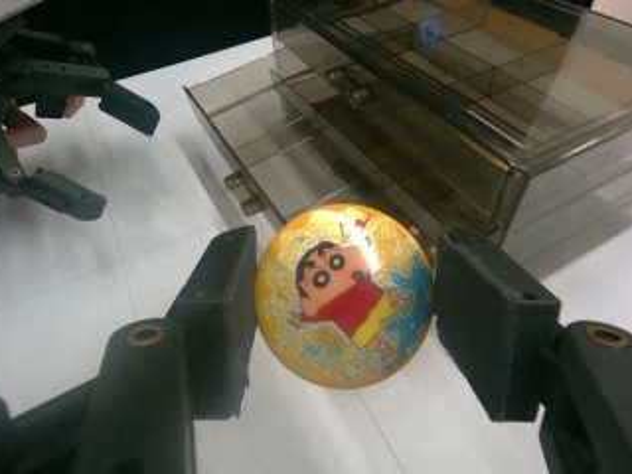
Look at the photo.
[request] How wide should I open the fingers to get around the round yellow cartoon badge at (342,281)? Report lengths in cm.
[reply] Probably around 3.6 centimeters.
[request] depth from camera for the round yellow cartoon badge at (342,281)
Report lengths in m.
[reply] Roughly 0.084 meters from the viewpoint.
